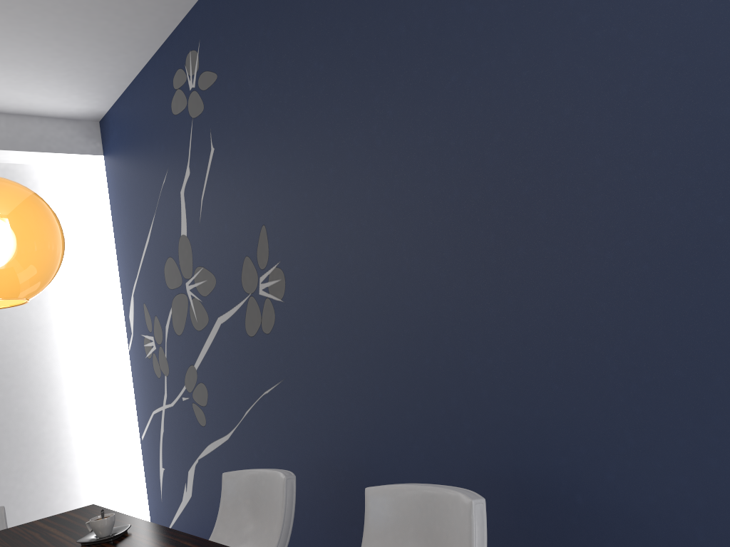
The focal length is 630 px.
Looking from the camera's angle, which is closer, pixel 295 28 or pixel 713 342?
pixel 713 342

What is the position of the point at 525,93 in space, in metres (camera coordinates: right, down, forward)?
(0.53, -0.60, 2.09)

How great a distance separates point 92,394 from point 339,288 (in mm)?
3253

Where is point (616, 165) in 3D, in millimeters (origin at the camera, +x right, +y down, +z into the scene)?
(742, -319, 1866)

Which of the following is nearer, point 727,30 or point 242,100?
point 727,30

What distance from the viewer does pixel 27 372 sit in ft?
16.2

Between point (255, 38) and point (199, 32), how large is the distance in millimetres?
680

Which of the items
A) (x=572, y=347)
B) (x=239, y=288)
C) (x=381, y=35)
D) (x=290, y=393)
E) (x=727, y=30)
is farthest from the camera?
(x=239, y=288)

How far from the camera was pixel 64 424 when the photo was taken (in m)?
5.04

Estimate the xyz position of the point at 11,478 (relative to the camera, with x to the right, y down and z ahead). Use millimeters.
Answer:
(-2652, 1544, 4746)

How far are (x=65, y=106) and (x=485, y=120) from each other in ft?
13.1

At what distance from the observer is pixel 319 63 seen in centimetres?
295

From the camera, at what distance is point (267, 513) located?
2753mm

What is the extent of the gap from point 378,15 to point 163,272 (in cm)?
263

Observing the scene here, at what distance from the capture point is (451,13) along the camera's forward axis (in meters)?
2.31

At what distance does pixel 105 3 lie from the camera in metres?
3.72

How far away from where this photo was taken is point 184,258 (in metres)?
4.22

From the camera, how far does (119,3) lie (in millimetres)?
3742

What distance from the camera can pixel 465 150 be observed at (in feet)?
7.56

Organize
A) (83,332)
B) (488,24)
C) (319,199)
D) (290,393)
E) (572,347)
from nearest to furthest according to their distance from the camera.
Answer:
(572,347), (488,24), (319,199), (290,393), (83,332)

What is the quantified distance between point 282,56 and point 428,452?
80.0 inches

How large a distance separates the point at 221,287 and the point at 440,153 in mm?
1929

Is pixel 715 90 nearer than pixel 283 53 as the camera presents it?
Yes
